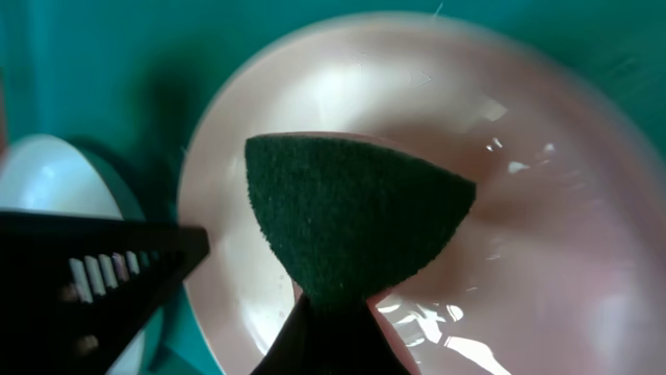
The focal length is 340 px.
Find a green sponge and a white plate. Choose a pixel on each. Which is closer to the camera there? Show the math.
Green sponge: pixel (361, 208), depth: about 7.7 cm
White plate: pixel (535, 300), depth: about 11.2 cm
Comparison: 7.7 < 11.2
Closer: green sponge
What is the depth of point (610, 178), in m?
0.098
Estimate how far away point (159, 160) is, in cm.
19.5
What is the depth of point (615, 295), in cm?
10.1
